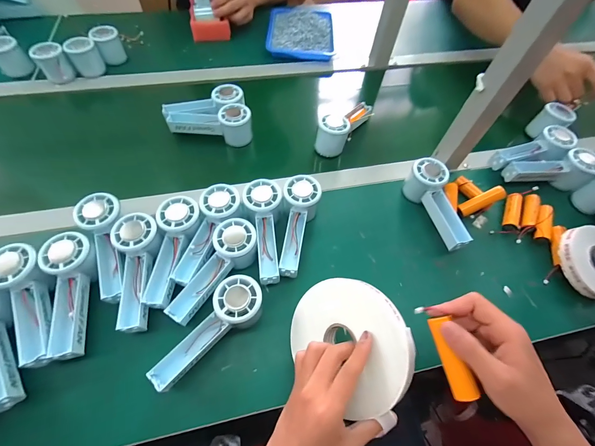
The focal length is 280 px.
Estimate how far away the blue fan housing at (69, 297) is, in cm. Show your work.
Endpoints: (63, 232), (77, 357)
Actual span: about 15.7 cm
Apparent span = sqrt((77 - 63)^2 + (357 - 232)^2) = 126 px
Distance = focal length * actual span / apparent span = 280 * 15.7 / 126 = 34.9 cm
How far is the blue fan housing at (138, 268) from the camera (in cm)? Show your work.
Endpoints: (136, 212), (136, 332)
Actual span: about 15.7 cm
Apparent span = 332 - 212 = 120 px
Distance = focal length * actual span / apparent span = 280 * 15.7 / 120 = 36.6 cm
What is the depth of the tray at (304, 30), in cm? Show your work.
Endpoints: (266, 37), (333, 37)
Actual span: about 17.7 cm
Apparent span = 333 - 266 = 67 px
Distance = focal length * actual span / apparent span = 280 * 17.7 / 67 = 74.0 cm
